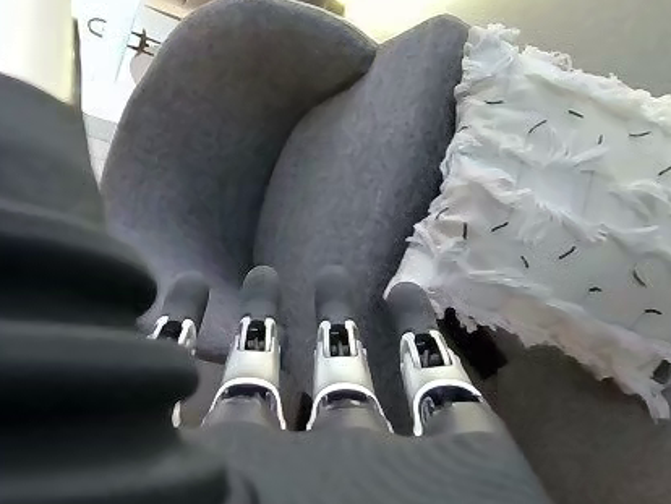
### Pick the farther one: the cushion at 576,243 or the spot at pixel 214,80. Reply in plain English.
The spot at pixel 214,80 sits farther back.

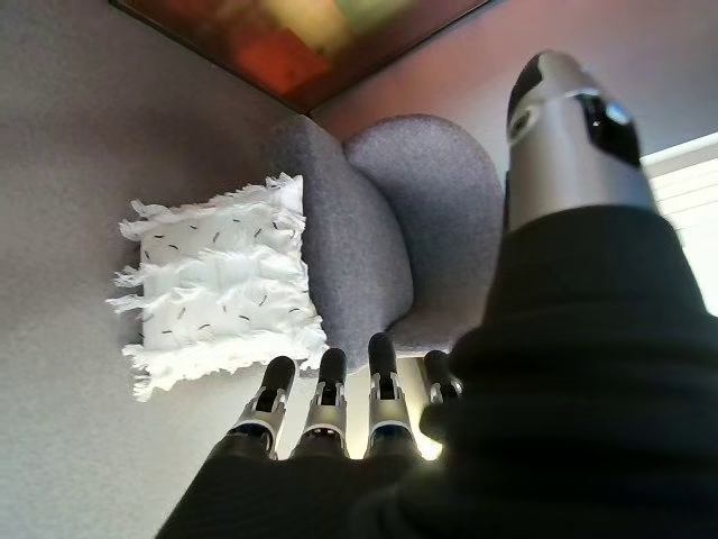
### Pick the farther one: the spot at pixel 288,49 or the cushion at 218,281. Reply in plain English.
The spot at pixel 288,49 sits farther back.

